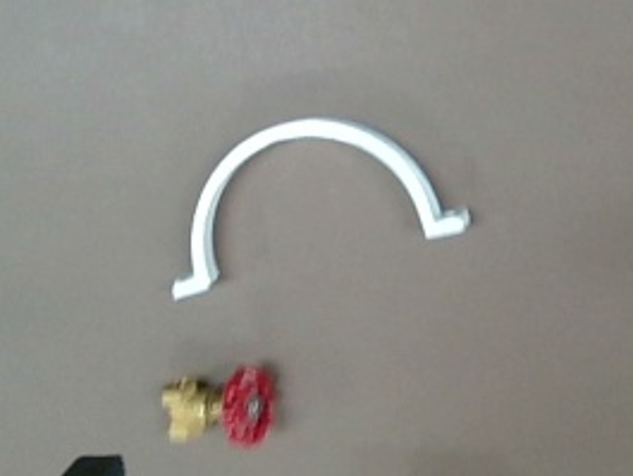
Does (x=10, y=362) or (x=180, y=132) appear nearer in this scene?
(x=180, y=132)

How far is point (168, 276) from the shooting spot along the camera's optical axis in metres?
0.657

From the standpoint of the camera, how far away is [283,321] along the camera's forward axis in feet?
2.127

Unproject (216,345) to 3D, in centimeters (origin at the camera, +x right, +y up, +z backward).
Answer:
(-6.6, -7.3, -66.2)

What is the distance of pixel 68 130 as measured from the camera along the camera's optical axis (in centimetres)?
64.8

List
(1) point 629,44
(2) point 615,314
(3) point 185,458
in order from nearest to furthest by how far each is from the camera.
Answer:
(1) point 629,44
(2) point 615,314
(3) point 185,458

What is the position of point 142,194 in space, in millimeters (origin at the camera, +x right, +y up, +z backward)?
(-115, 30, -648)

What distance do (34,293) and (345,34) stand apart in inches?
11.08

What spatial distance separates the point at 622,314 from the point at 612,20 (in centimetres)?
19.4

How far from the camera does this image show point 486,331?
2.040 ft

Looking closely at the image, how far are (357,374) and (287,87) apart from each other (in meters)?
0.200

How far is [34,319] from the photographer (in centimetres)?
68.4

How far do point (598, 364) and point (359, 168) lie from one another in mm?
207

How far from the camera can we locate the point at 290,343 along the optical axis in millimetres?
651

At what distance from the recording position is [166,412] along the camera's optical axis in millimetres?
680

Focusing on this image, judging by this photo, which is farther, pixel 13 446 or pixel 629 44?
pixel 13 446

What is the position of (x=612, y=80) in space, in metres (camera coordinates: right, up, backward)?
(0.189, 0.101, -0.568)

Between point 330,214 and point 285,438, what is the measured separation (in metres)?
0.163

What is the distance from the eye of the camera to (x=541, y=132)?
58.5cm

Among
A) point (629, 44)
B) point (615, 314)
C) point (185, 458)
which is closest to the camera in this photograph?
point (629, 44)

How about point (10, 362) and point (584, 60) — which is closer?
point (584, 60)

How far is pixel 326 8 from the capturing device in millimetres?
595

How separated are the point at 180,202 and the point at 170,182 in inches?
0.56
